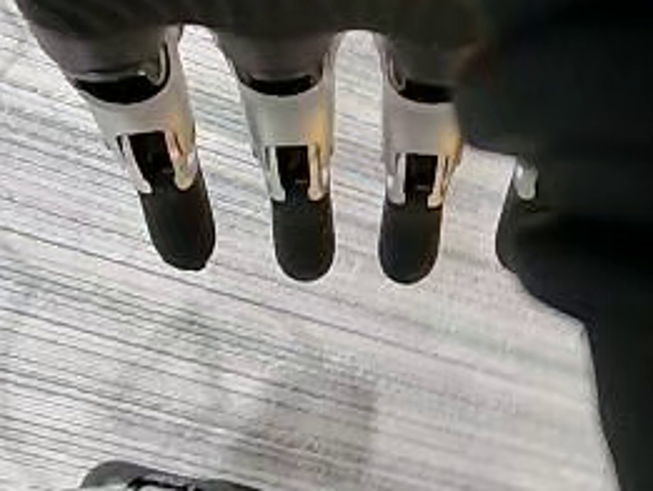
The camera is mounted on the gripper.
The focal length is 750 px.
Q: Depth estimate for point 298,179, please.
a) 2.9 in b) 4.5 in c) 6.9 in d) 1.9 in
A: c
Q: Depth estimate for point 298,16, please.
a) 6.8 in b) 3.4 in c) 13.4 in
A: b
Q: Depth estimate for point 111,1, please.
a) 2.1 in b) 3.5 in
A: b
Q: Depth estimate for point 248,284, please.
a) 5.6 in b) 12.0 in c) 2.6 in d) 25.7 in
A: d
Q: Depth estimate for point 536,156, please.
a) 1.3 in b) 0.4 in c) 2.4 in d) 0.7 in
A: c
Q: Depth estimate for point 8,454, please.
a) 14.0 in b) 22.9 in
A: b
